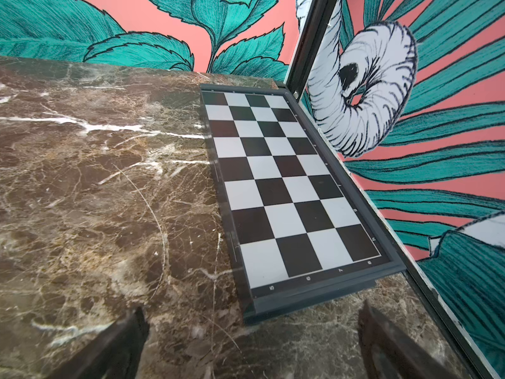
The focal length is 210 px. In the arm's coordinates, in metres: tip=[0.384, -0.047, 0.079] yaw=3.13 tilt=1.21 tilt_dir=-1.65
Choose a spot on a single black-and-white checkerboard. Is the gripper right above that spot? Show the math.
Single black-and-white checkerboard: at (278, 183)
Where the gripper would land: (232, 346)
Offset right in the image ≈ 0.030 m
Offset up in the image ≈ 0.110 m
Image right, in the arm's axes = (cos(yaw), sin(yaw)) = (cos(3.13), sin(3.13)) = (-1.000, 0.012)
Image up, in the arm's axes = (-sin(yaw), cos(yaw)) = (-0.012, -1.000)
Move = offset right × image right + offset up × image up = 0.030 × (-1.000, 0.012) + 0.110 × (-0.012, -1.000) = (-0.031, -0.110) m
Goal = tip + move = (0.384, -0.047) + (-0.031, -0.110) = (0.353, -0.157) m
Length of the move = √((-0.031)² + (-0.110)²) = 0.114 m
Lined up (within 0.02 m)? 0.114 ≥ 0.02, so no
